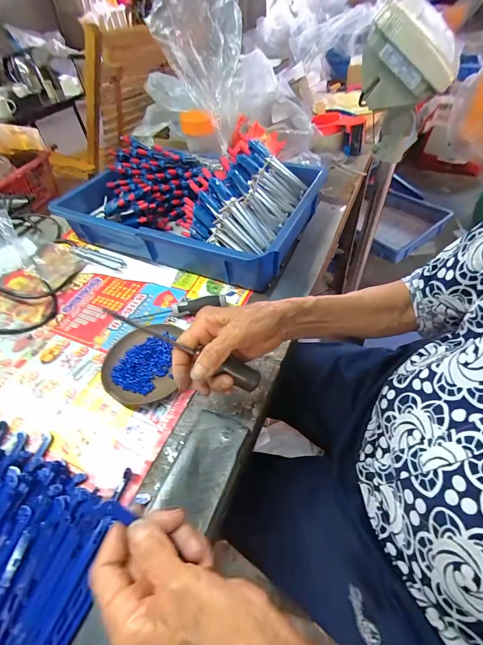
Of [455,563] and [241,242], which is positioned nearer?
[455,563]

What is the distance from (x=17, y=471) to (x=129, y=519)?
130 mm

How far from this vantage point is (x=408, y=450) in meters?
0.27

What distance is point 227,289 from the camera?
0.47 meters

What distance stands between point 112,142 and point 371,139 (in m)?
1.14

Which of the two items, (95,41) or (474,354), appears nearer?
(474,354)

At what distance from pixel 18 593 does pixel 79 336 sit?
0.936 feet

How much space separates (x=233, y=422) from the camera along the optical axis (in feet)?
1.06

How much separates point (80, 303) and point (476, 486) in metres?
0.52

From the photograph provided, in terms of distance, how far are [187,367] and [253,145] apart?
0.42m

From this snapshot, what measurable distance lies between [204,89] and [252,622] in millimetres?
784

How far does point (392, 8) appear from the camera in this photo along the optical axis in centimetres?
45.8

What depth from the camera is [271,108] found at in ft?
2.22

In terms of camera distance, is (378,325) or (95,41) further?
(95,41)

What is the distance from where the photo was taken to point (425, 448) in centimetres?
25.2

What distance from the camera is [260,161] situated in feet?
1.71

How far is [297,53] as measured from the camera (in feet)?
3.80

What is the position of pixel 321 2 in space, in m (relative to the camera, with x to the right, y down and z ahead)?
(0.367, -1.465, 1.385)

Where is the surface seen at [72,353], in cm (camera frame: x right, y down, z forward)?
(-23.5, 4.4, 41.9)

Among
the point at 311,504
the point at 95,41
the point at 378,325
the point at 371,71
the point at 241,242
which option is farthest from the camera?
the point at 95,41

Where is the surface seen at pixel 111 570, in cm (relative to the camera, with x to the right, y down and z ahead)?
(-7.8, 14.9, 18.1)

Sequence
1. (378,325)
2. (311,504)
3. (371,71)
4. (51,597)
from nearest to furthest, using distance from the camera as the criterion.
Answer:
(51,597) → (378,325) → (311,504) → (371,71)

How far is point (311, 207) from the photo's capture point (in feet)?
1.78
